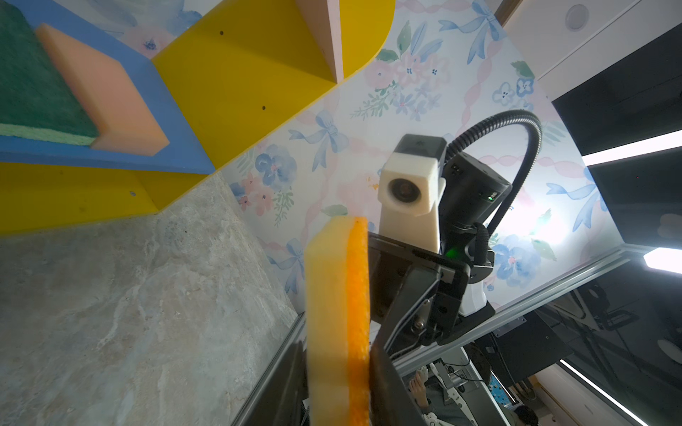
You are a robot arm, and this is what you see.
Of the surface at [250, 244] and the surface at [170, 367], which one is farther from the camera?
The surface at [250, 244]

Of the surface at [243, 284] and the surface at [315, 147], which one is farther from the camera?
The surface at [315, 147]

Of the surface at [340, 69] and the surface at [415, 127], which one is farther from the camera?
The surface at [415, 127]

How far away does the surface at [191, 42] sit from the point where this was shot (inches)?
About 15.5 in

What's the straight distance from the surface at [250, 244] over to the surface at [170, 367] (inches)?
About 15.2 in

What distance separates the surface at [415, 127] from the surface at [315, 147] (inches)?
About 12.8 in

